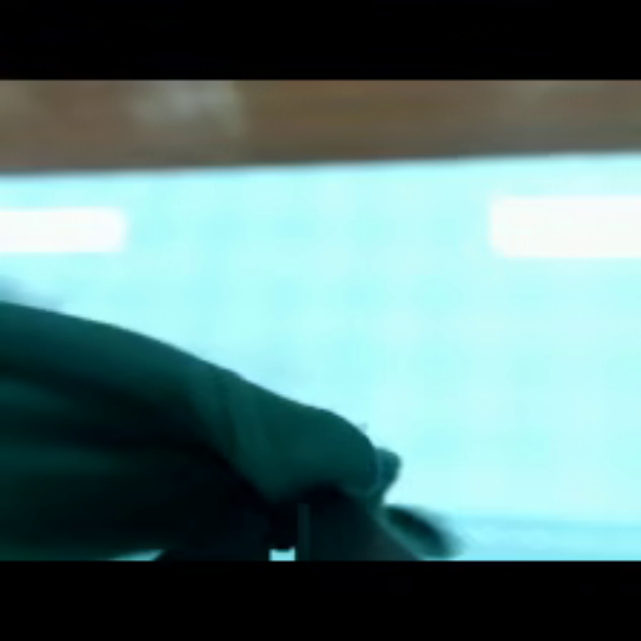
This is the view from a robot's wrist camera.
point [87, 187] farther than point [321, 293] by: 11.8 centimeters
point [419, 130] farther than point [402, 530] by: 17.9 centimeters
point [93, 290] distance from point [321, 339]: 25.9 centimeters
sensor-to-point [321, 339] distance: 63.2 centimeters
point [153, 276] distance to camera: 70.3 centimeters
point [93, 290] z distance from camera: 70.7 centimeters
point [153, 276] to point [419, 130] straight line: 33.5 centimeters
